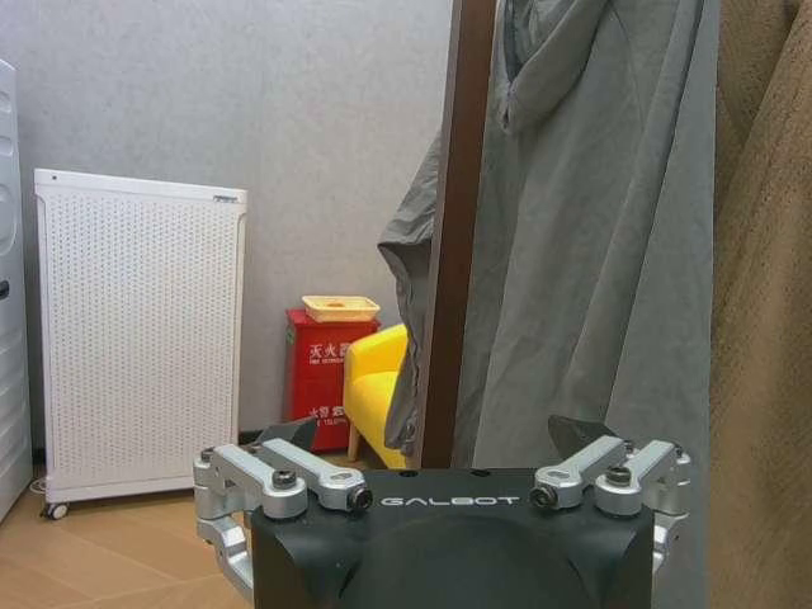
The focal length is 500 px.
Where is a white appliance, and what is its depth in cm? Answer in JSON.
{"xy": [142, 256], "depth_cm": 141.6}
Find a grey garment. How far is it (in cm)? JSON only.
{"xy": [567, 253], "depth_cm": 43.1}
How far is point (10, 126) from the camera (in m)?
1.294
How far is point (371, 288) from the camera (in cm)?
211.6
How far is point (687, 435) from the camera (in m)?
0.306
